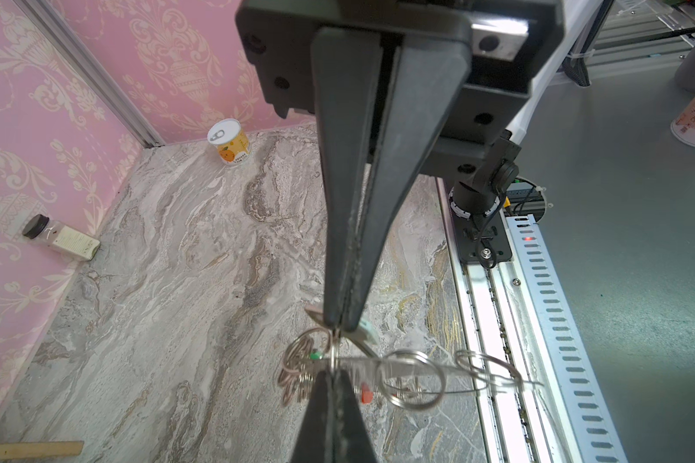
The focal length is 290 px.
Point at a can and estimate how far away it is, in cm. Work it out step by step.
Location: (225, 134)
Opposite edges: (217, 151), (243, 131)
Size in pixels = sqrt((243 - 217)^2 + (151 - 131)^2) = 33 px
Physical size ≈ 6.7 cm
Distance = focal length * physical size / size in pixels = 290 * 6.7 / 33 = 58.9 cm
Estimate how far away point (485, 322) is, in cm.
38.5
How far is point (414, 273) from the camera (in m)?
0.439
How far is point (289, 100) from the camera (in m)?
0.126
